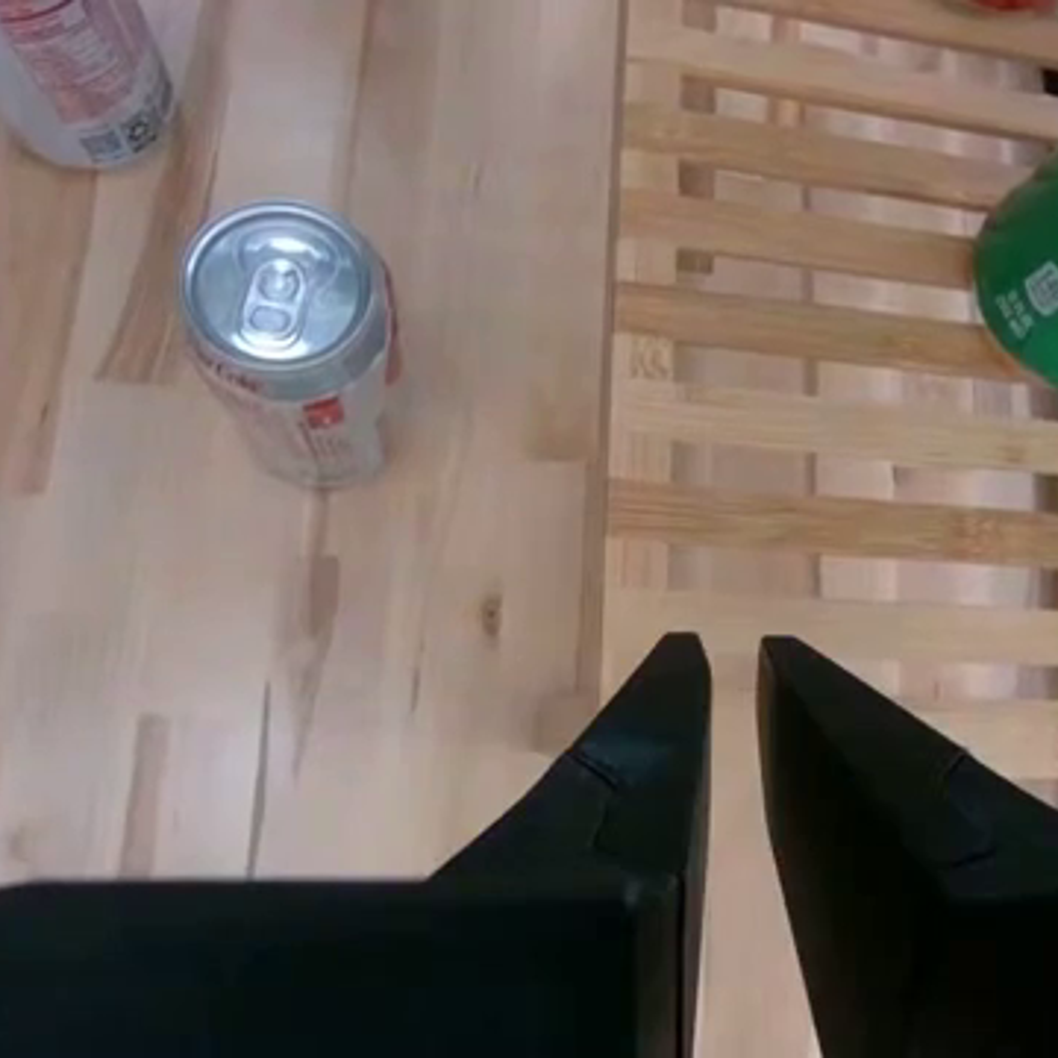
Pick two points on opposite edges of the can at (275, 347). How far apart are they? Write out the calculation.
Real size ≈ 5.7 cm
Endpoints: (195, 360), (396, 329)
Size in the image = √((396 - 195)² + (360 - 329)²) = 203 px
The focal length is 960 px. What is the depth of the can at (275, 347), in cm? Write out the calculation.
Depth = focal length · real size / size in the image = 960 · 5.7 / 203 = 27.0 cm
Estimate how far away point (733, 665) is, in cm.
23.4
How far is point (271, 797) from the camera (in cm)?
35.8
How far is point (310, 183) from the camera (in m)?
0.41
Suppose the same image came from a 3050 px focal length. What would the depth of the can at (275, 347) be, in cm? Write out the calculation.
Depth = focal length · real size / size in the image = 3050 · 5.7 / 203 = 85.6 cm
